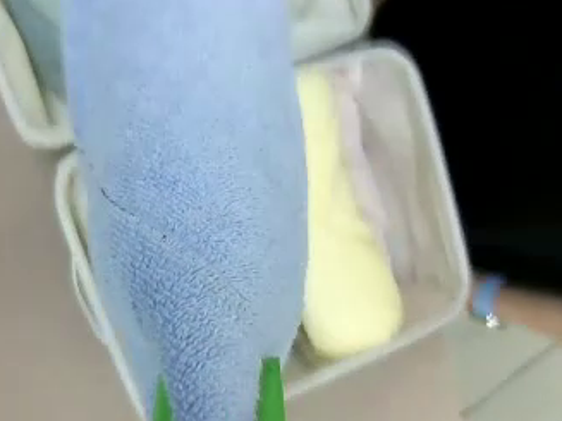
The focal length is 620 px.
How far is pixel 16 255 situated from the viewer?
1.676 feet

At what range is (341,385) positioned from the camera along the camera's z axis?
626 mm

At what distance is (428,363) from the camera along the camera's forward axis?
0.66 meters

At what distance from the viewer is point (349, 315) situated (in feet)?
1.55

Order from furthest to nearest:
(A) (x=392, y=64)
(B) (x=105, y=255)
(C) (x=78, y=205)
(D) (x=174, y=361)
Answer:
(A) (x=392, y=64) > (C) (x=78, y=205) > (B) (x=105, y=255) > (D) (x=174, y=361)

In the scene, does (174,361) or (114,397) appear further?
(114,397)

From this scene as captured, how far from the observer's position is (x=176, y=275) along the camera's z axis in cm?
13.4

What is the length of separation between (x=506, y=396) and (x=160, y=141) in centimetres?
204.6

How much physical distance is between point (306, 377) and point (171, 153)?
13.83 inches

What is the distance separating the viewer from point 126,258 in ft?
0.46

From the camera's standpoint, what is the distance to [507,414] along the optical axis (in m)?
1.95

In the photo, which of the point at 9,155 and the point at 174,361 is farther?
the point at 9,155

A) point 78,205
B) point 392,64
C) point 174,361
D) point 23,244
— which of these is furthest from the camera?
point 23,244

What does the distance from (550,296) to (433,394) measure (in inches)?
7.50

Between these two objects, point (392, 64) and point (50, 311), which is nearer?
point (392, 64)

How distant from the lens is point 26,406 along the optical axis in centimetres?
52.7

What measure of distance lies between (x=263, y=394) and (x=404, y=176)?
1.395 ft

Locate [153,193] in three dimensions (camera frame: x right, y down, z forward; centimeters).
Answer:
(-3.0, -0.4, 14.3)

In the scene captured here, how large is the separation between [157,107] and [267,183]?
34 mm

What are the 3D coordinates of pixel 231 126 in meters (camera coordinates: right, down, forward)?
(-0.012, -0.021, 0.155)

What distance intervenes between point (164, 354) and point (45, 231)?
1.409 ft

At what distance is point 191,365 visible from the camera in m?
0.12

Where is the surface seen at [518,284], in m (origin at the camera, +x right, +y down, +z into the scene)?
(0.237, 0.073, 0.589)
